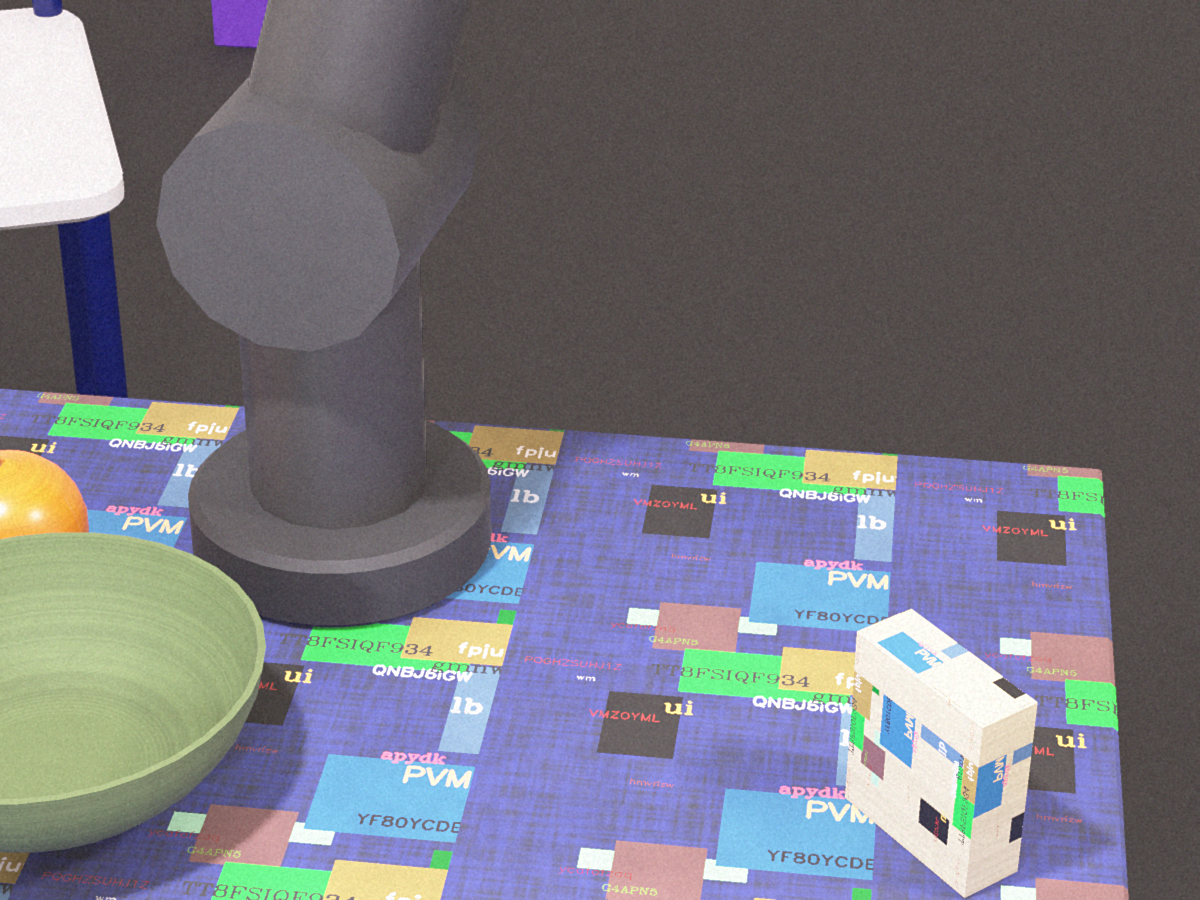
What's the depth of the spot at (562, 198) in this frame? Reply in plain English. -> From where the picture was taken, the spot at (562, 198) is about 3.25 m away.
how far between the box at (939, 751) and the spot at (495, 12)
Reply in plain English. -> Measured point to point, the box at (939, 751) and the spot at (495, 12) are 2.86 m apart.
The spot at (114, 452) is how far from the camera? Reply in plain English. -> The spot at (114, 452) is at a depth of 1.27 m.
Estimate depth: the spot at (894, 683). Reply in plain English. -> The picture puts the spot at (894, 683) at a depth of 1.00 m.
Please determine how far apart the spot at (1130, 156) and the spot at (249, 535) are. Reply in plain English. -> The distance separating the spot at (1130, 156) and the spot at (249, 535) is roughly 2.40 m.
